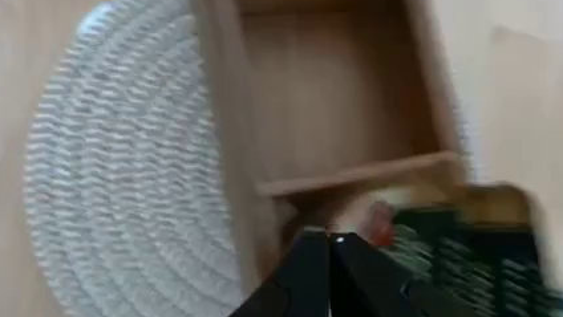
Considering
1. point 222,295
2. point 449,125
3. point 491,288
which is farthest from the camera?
point 222,295

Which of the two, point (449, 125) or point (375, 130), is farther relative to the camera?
point (375, 130)

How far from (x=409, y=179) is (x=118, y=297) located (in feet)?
0.383

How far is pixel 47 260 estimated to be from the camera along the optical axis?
16.2 cm

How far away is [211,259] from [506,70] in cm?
18.4

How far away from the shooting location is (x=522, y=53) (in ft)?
0.773

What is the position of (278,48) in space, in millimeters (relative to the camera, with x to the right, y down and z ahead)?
(-1, -47, 183)

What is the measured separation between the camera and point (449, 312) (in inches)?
2.47

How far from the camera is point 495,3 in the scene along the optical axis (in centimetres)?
23.6

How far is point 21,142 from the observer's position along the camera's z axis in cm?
16.7

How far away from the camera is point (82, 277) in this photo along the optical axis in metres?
0.163

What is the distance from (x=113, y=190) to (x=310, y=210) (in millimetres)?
82

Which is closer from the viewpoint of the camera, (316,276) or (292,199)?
(316,276)

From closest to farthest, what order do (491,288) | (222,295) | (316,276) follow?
(316,276)
(491,288)
(222,295)

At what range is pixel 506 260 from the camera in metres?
0.119

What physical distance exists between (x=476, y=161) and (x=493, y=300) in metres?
0.115

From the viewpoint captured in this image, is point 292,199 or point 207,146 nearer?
point 292,199

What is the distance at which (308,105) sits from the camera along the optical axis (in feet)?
0.600

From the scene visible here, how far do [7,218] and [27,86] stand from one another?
5.2 cm

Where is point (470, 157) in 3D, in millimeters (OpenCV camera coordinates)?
(96, -1, 217)

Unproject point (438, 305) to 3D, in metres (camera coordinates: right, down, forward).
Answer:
(0.024, 0.022, 0.065)

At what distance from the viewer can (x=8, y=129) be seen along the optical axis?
0.547ft

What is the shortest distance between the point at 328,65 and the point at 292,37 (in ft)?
0.064
